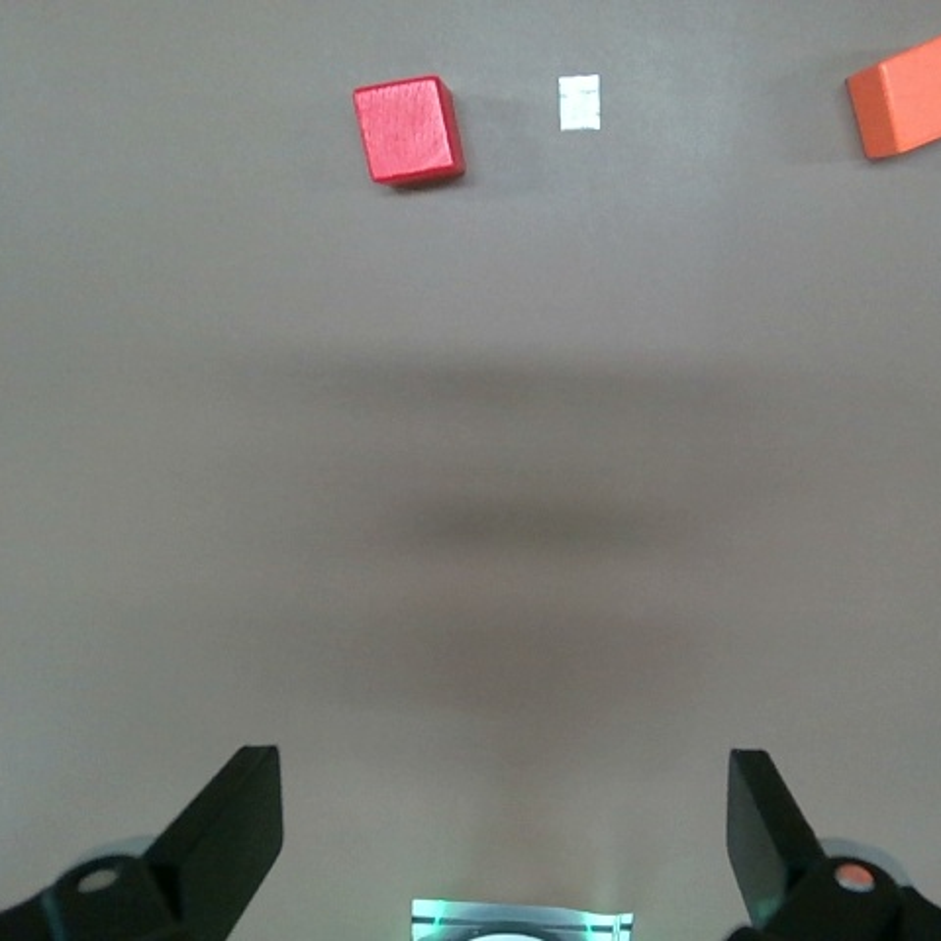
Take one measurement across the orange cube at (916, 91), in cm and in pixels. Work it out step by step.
True span ~ 5.0 cm
Endpoints: (900, 53), (936, 140)
Apparent span = sqrt((936 - 900)**2 + (140 - 53)**2) = 94 px
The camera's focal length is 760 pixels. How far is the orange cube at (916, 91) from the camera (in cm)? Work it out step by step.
Depth = focal length * true span / apparent span = 760 * 5.0 / 94 = 40.4 cm
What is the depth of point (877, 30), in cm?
44.4
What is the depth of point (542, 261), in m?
0.487
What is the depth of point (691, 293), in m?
0.494
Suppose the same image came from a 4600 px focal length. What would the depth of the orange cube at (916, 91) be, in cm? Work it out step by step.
Depth = focal length * true span / apparent span = 4600 * 5.0 / 94 = 244.7 cm
